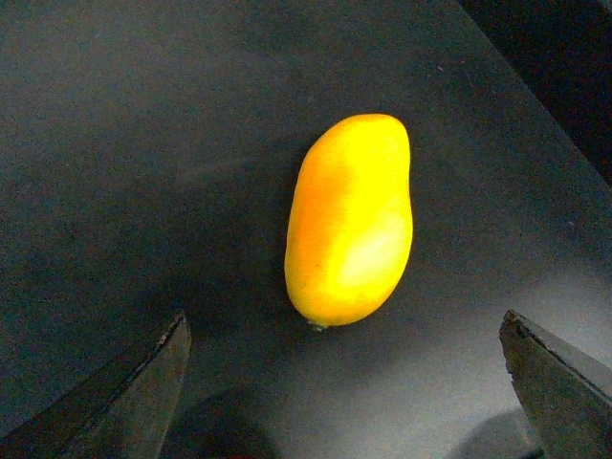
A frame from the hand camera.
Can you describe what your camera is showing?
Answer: A rounded, yellow-orange object that looks like a mango rests on a dark surface, with my dark gripper fingers reaching in from the bottom of the view.
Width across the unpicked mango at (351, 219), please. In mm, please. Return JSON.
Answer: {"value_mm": 58}
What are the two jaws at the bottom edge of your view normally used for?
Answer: They are used for gripping and picking up objects.
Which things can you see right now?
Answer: I can see a yellow-orange mango-shaped object, a dark surface and the tips of my gripper.
